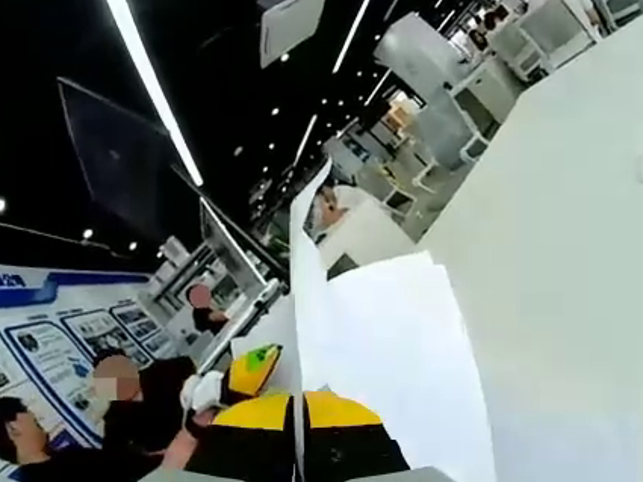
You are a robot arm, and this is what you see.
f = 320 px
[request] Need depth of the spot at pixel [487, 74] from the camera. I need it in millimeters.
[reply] 2652 millimeters
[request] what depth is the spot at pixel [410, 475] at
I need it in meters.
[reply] 0.069 meters
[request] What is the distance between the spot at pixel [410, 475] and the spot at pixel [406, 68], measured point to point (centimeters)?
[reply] 734.2 centimeters
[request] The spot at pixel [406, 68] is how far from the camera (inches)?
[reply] 238.4 inches
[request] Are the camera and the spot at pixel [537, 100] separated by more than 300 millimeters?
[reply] yes
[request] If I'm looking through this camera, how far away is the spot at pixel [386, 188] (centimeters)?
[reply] 268.8 centimeters
